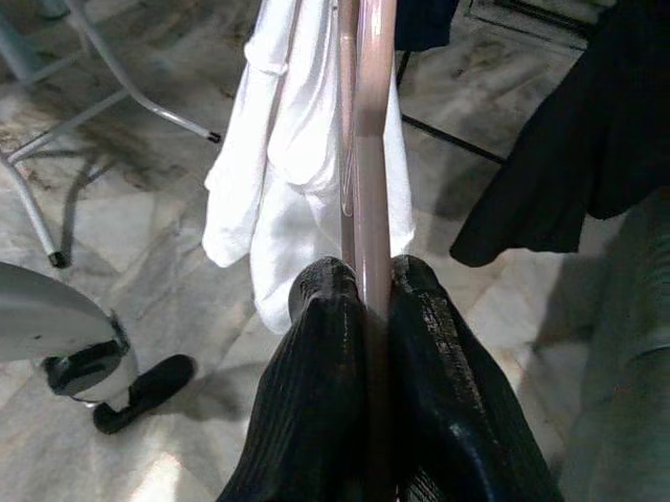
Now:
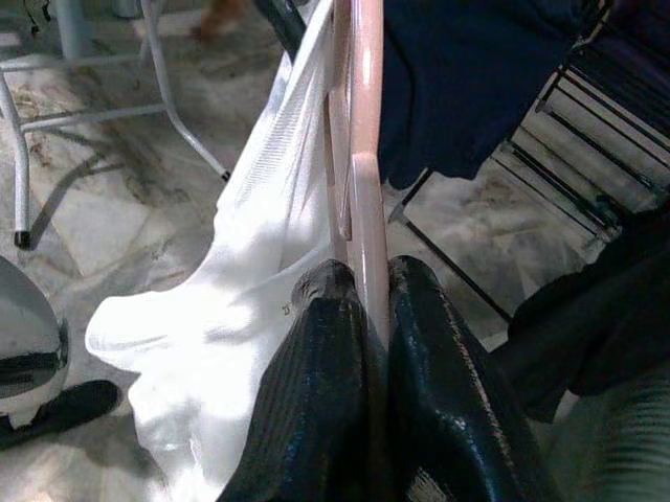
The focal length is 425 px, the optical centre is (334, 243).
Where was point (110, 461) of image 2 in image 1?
[206, 415]
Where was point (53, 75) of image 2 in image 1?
[18, 101]
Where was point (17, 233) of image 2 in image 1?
[50, 256]
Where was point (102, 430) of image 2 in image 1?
[189, 394]
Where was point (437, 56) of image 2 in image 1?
out of view
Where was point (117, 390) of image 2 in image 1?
[191, 359]
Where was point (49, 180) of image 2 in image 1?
[57, 200]
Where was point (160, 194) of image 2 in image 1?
[159, 176]
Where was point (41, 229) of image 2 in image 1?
[69, 246]
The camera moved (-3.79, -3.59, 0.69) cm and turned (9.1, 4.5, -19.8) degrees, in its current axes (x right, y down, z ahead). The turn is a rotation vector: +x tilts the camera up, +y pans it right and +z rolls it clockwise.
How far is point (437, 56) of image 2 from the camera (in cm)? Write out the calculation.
In image 1: out of view, so can't triangulate
Depth by eye ≈ 56.4 cm
